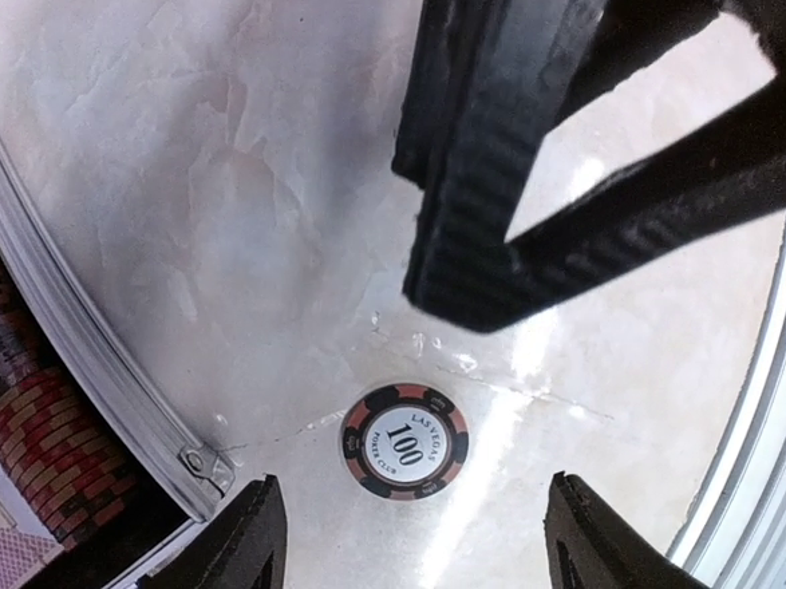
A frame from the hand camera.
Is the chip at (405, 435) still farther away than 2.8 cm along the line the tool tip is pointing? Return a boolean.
true
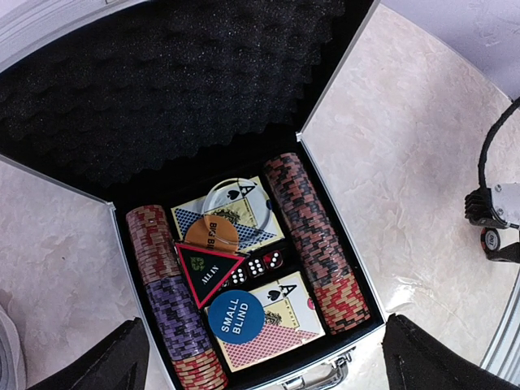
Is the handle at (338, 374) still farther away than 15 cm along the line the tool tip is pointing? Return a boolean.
false
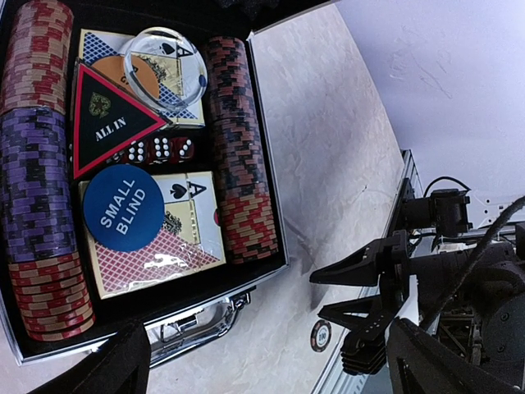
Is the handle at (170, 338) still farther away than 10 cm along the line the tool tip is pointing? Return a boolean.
false
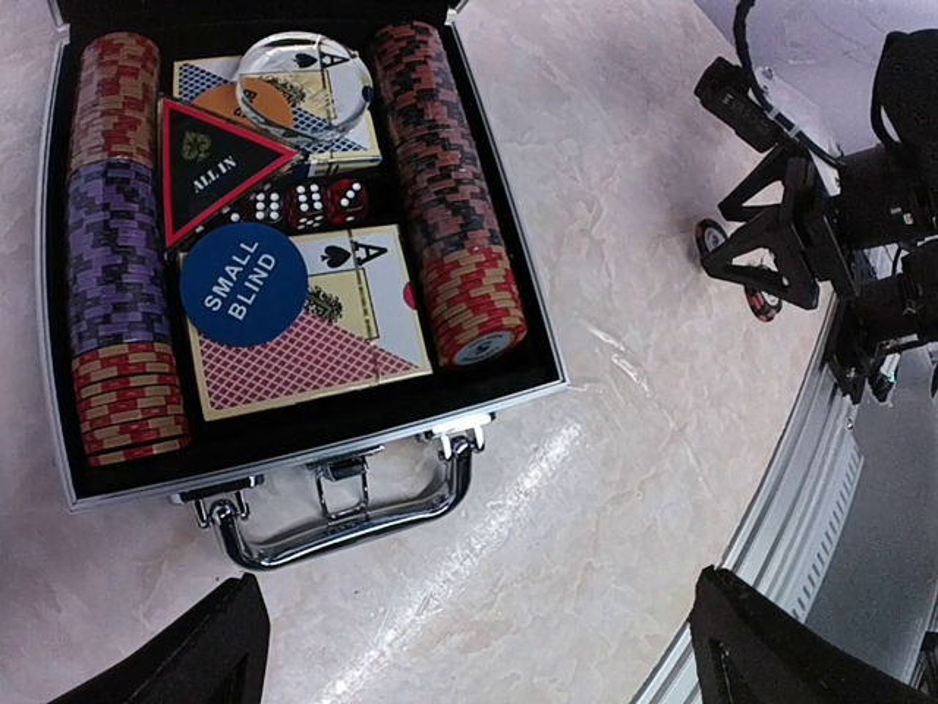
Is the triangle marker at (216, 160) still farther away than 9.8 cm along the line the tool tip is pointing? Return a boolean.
true
